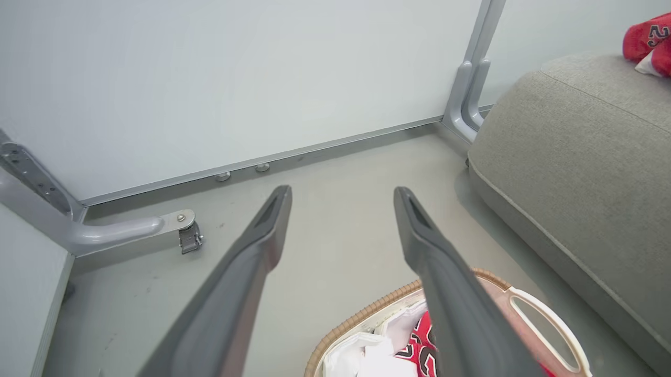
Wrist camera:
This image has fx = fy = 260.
| nearer of the surface at (x=620, y=130) and the surface at (x=577, y=227) | the surface at (x=620, y=130) |
| the surface at (x=332, y=69) range from camera | 53.3 centimeters |
| larger camera distance the surface at (x=346, y=296) or the surface at (x=305, y=137) | the surface at (x=305, y=137) |
| camera depth of the surface at (x=197, y=32) | 39.9 centimeters |
| the surface at (x=407, y=107) depth value | 68.6 centimeters |
| direct distance the surface at (x=620, y=130)–the surface at (x=346, y=296) | 47.3 centimeters |
